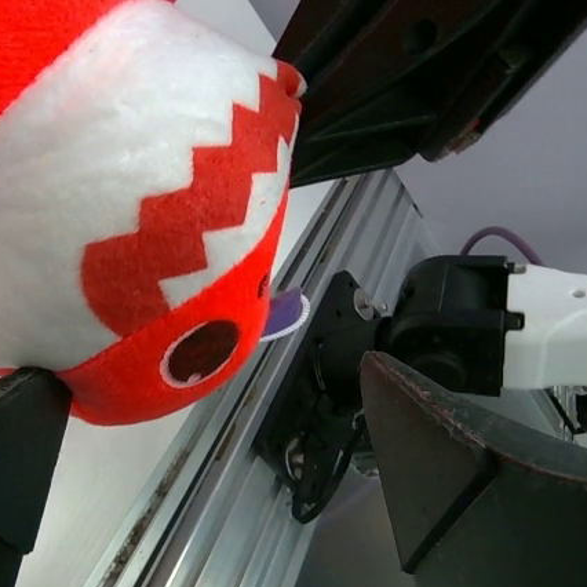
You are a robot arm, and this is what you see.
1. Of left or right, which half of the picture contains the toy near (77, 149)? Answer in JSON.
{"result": "left"}
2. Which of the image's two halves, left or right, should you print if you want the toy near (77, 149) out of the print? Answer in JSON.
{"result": "right"}
